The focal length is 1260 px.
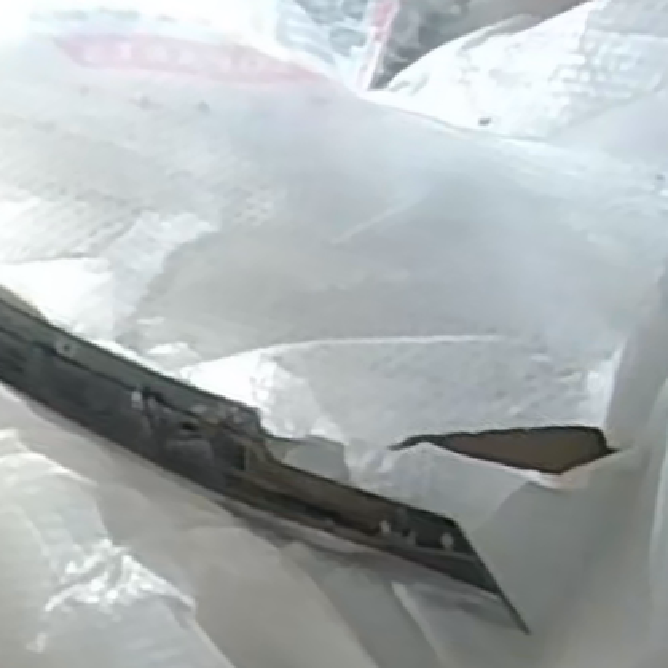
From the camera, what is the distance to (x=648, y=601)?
706 mm

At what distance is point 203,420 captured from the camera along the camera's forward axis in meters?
0.815

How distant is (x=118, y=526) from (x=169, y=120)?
0.329 metres

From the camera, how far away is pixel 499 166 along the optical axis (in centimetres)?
92.9

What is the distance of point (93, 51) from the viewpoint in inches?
37.56

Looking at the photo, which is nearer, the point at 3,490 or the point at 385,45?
the point at 3,490

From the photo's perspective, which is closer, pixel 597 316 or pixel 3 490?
pixel 3 490

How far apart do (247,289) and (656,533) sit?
0.991ft

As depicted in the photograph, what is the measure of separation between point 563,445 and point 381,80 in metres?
0.293

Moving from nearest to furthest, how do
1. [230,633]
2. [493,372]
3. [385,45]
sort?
1. [230,633]
2. [493,372]
3. [385,45]

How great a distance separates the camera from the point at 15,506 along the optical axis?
75.7cm

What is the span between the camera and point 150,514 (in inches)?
29.84

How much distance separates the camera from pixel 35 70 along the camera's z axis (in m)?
0.910

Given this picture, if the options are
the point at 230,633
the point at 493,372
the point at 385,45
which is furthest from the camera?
the point at 385,45

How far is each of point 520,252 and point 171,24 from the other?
0.337 m

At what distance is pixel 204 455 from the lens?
31.34 inches

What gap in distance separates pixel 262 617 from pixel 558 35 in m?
0.422

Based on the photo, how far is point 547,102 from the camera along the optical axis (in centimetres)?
85.6

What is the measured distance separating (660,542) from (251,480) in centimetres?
25.0

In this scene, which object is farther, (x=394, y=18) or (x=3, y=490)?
(x=394, y=18)

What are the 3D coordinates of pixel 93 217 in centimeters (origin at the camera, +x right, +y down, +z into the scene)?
(-16.7, -8.1, 86.1)

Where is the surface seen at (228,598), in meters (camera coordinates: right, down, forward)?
(-0.062, 0.155, 0.742)

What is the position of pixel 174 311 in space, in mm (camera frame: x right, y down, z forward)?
(-107, -15, 842)
